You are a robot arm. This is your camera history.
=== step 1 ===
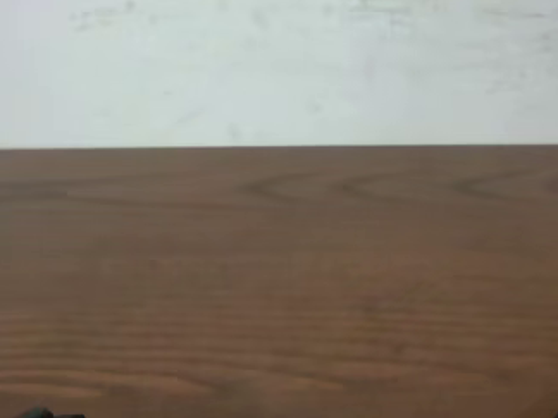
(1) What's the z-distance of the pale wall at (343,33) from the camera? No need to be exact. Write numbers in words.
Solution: Fifty-six centimetres
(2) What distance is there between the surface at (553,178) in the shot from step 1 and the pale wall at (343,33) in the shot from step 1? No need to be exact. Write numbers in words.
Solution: Twenty-five centimetres
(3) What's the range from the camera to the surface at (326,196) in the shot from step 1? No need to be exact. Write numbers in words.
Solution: Fifty-one centimetres
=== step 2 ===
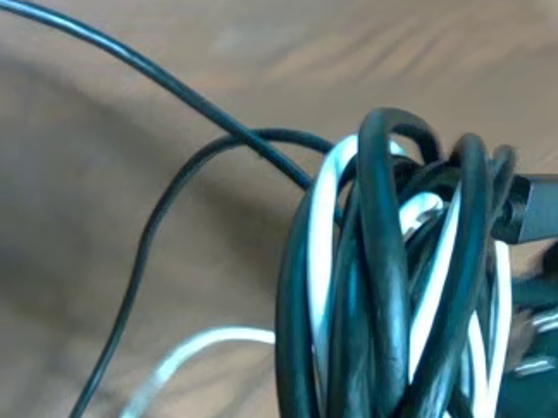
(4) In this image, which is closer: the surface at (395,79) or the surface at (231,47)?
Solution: The surface at (231,47)
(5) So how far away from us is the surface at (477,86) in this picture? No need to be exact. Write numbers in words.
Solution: Fifty-one centimetres
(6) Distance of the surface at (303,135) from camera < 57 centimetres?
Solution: Yes
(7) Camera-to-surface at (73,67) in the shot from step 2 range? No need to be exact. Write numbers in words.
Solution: Thirty-four centimetres
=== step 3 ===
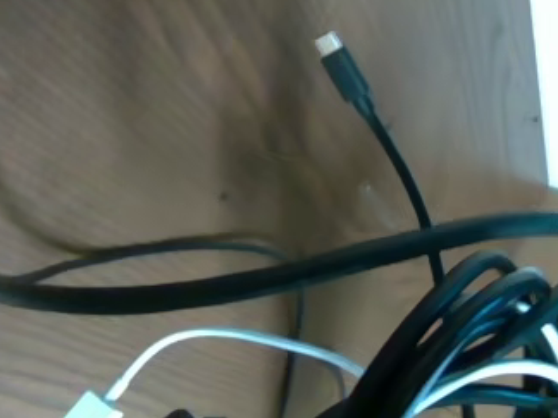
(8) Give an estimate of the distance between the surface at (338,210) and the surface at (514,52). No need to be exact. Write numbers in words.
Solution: Thirty-two centimetres
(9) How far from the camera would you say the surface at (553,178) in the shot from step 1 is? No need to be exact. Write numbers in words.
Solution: Fifty-three centimetres
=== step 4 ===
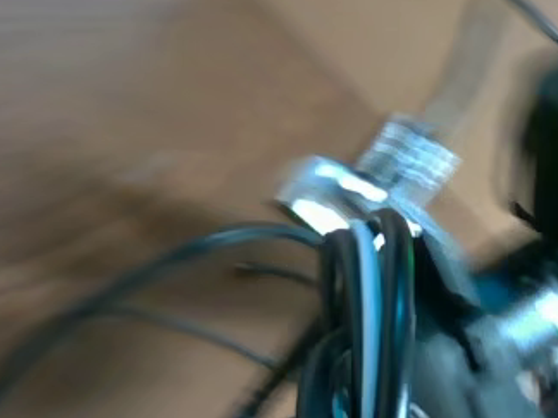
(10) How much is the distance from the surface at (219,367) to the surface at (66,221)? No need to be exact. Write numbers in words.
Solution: Fifteen centimetres
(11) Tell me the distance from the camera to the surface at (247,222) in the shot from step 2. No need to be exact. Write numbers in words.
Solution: Thirty-five centimetres
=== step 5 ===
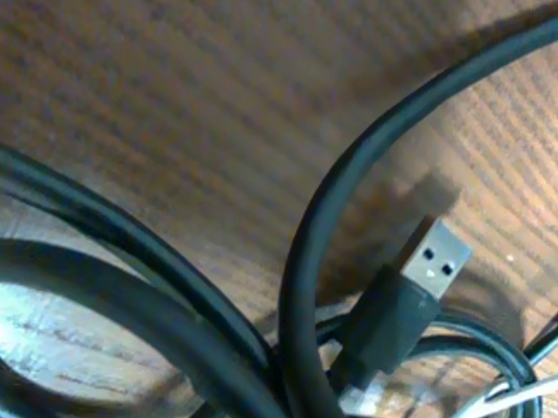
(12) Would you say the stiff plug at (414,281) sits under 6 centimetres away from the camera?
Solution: No
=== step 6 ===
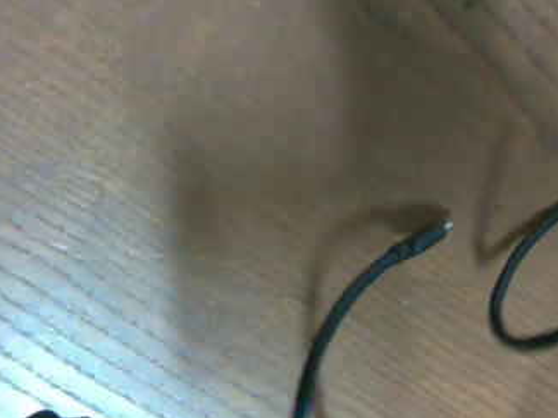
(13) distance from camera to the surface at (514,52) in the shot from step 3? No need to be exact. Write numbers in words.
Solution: Sixty centimetres
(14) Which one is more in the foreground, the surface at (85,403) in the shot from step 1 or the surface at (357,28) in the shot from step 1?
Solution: The surface at (85,403) in the shot from step 1
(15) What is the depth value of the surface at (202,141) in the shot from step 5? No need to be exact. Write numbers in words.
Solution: Eight centimetres
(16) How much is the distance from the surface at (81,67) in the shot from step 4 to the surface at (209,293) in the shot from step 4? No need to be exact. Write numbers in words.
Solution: Twenty-three centimetres
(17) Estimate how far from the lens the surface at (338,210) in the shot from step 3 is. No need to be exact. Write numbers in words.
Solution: Forty-three centimetres
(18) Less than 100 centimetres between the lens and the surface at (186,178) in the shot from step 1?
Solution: Yes
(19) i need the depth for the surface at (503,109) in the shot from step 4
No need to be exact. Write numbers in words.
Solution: Seventy-seven centimetres
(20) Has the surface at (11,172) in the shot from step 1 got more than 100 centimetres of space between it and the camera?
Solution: No
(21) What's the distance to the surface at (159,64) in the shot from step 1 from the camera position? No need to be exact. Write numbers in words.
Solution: Fifty-eight centimetres
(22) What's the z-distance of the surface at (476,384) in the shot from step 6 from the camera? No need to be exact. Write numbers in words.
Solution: Twenty centimetres
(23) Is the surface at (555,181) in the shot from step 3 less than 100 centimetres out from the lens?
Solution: Yes
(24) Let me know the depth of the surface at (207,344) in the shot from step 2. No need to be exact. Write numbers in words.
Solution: Thirty-one centimetres
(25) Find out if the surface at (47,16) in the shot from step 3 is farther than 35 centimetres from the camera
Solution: No
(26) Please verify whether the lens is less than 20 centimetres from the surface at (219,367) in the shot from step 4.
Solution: No
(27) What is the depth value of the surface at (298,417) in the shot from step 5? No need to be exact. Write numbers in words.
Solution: Eight centimetres
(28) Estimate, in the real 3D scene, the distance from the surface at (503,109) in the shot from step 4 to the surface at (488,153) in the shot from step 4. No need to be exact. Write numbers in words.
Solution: Seven centimetres
